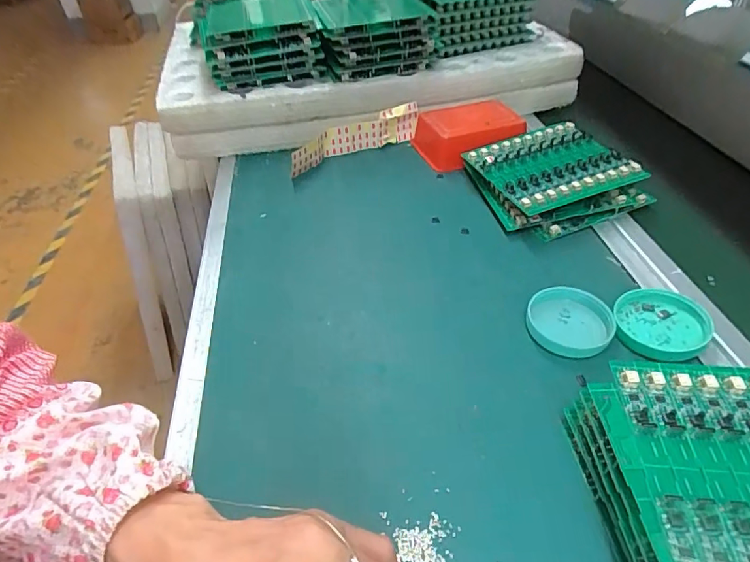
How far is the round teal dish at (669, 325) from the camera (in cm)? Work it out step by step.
Opposite edges: (616, 324), (713, 324)
True size ≈ 7.5 cm
Size in pixels = 713 − 616 = 97 px
Focal length ≈ 470 px
Distance from the camera = focal length × true size / size in pixels = 470 × 7.5 / 97 = 36.3 cm
